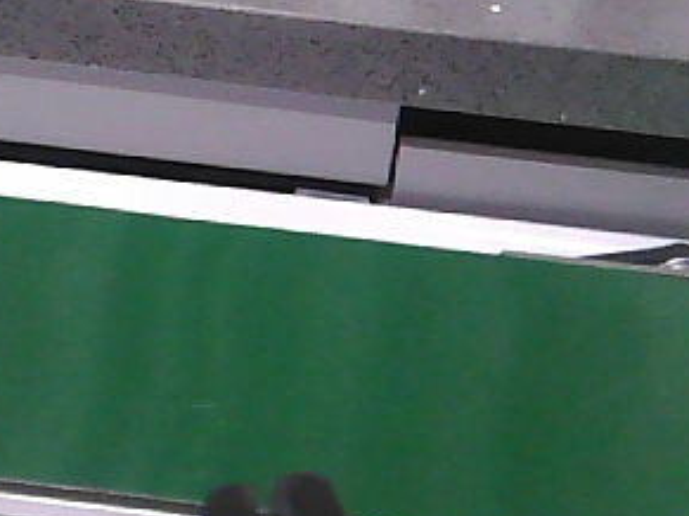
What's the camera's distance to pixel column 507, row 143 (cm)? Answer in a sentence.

The range from the camera to pixel column 507, row 143 is 60 centimeters.

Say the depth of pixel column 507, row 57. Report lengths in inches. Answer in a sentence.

Along the camera's viewing axis, pixel column 507, row 57 is 22 inches out.

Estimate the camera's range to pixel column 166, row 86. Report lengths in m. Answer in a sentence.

The depth of pixel column 166, row 86 is 0.58 meters.

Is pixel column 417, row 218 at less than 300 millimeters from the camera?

nope

